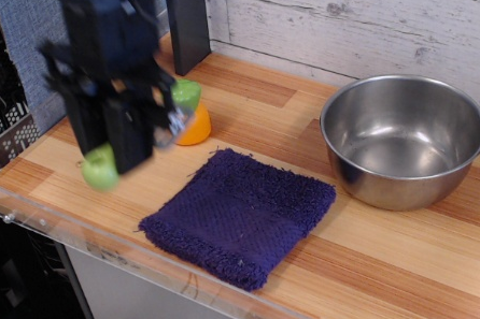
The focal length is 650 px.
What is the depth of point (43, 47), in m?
0.391
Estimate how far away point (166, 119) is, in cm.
36.1
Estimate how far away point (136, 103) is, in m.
0.368
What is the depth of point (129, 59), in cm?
37.1
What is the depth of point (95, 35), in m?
0.349
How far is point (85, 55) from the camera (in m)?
0.361
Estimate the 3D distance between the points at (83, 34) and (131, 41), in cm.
2.7
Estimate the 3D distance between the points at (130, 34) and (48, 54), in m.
0.056
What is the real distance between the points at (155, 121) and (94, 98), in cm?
4.8
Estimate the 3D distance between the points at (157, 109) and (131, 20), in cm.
5.1
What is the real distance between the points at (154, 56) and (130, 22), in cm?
2.5
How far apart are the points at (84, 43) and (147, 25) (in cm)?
3.9
